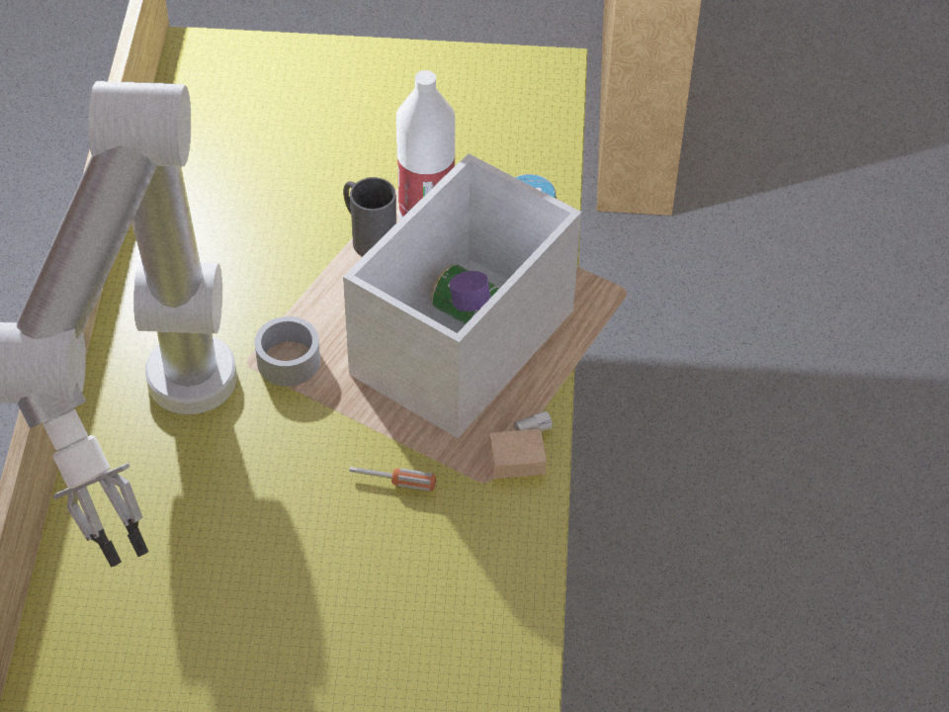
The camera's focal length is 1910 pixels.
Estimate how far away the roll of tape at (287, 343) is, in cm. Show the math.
Physical size ~ 10.7 cm
Edges: (287, 316), (287, 386)
Size in pixels = 386 - 316 = 70 px
Distance = focal length * physical size / size in pixels = 1910 * 10.7 / 70 = 292.0 cm
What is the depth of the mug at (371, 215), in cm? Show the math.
Physical size ~ 7.0 cm
Edges: (351, 219), (395, 211)
Size in pixels = sqrt((395 - 351)**2 + (219 - 211)**2) = 45 px
Distance = focal length * physical size / size in pixels = 1910 * 7.0 / 45 = 297.1 cm
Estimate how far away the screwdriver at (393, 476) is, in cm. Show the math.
Physical size ~ 12.5 cm
Edges: (349, 469), (435, 483)
Size in pixels = sqrt((435 - 349)**2 + (483 - 469)**2) = 87 px
Distance = focal length * physical size / size in pixels = 1910 * 12.5 / 87 = 274.4 cm
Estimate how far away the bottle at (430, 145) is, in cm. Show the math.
Physical size ~ 8.4 cm
Edges: (397, 145), (454, 145)
Size in pixels = 454 - 397 = 57 px
Distance = focal length * physical size / size in pixels = 1910 * 8.4 / 57 = 281.5 cm
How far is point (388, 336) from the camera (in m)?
2.699
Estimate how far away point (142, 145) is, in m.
2.317
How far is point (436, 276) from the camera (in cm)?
291.0
